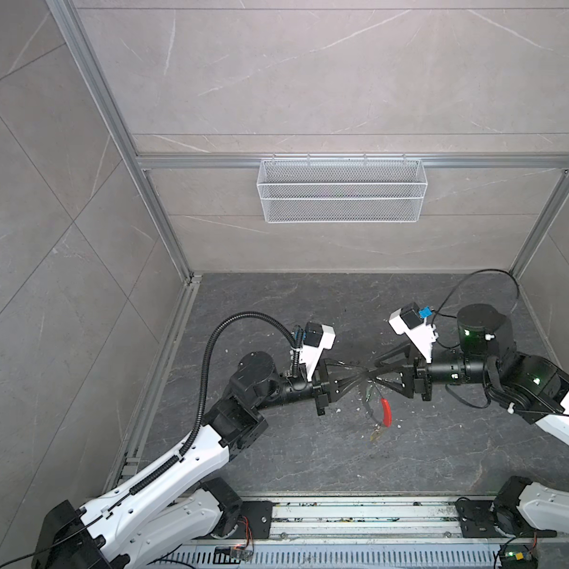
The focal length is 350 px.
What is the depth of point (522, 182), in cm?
99.7
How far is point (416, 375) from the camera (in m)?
0.529
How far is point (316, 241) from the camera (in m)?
1.165
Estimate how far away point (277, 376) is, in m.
0.550
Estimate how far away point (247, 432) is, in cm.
54.2
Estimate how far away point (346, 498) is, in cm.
78.7
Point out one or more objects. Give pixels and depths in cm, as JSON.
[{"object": "aluminium base rail", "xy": [367, 518], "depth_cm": 76.7}, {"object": "white wire mesh basket", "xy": [285, 186], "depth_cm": 91.9}]
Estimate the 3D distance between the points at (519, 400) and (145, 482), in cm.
50.4
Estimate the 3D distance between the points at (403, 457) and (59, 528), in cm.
66.2
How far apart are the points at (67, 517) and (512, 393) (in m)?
0.576
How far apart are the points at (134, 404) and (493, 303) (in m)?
1.142
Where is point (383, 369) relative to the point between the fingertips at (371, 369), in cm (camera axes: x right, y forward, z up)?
1.5, -4.0, 0.7
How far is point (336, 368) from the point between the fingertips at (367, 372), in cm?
6.3
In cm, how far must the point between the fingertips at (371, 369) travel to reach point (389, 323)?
10.7
